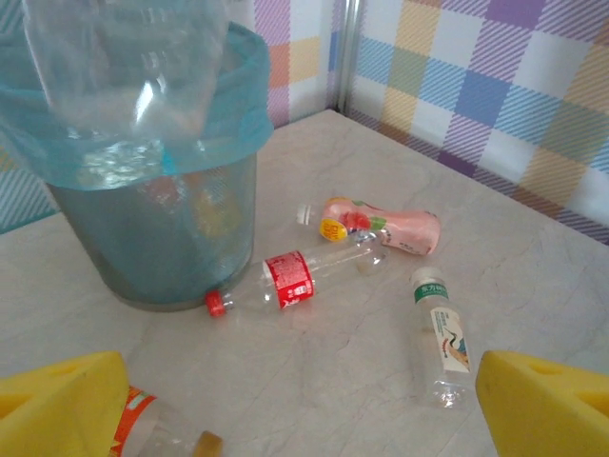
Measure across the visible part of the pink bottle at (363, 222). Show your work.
Physical size ≈ 20.4 cm
Edge pixels: (298, 212), (439, 235)
Size in the image = √((439 - 298)² + (235 - 212)²) = 143 px
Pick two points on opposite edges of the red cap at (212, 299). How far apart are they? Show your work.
Physical size ≈ 3.2 cm
Edge pixels: (210, 291), (218, 316)
Size in the image = √((218 - 210)² + (316 - 291)²) = 26 px
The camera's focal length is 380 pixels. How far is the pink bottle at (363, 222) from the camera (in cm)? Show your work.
Distance from the camera = focal length · physical size / size in the image = 380 · 20.4 / 143 = 54.2 cm
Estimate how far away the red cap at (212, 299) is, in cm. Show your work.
Distance from the camera = focal length · physical size / size in the image = 380 · 3.2 / 26 = 46.8 cm
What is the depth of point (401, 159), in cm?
76.9
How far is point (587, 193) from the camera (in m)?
0.653
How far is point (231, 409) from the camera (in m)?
0.383
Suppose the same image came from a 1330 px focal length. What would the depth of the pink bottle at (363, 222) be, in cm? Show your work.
Distance from the camera = focal length · physical size / size in the image = 1330 · 20.4 / 143 = 189.7 cm
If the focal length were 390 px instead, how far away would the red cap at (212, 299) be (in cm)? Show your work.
Distance from the camera = focal length · physical size / size in the image = 390 · 3.2 / 26 = 48.0 cm
